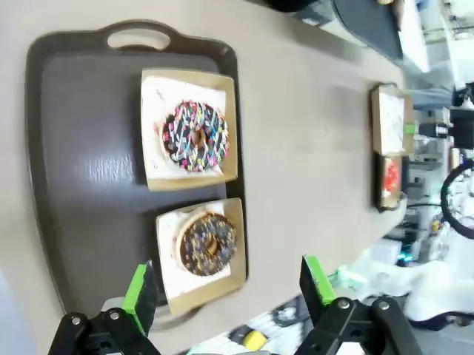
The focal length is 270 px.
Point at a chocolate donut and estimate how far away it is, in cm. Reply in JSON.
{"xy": [195, 134], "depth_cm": 32.8}
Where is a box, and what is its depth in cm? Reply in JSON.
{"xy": [181, 302], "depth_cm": 34.2}
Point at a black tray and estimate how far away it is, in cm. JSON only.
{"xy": [98, 210], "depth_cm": 30.0}
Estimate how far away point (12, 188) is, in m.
0.237
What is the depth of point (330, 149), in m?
0.564
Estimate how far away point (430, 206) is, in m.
1.883
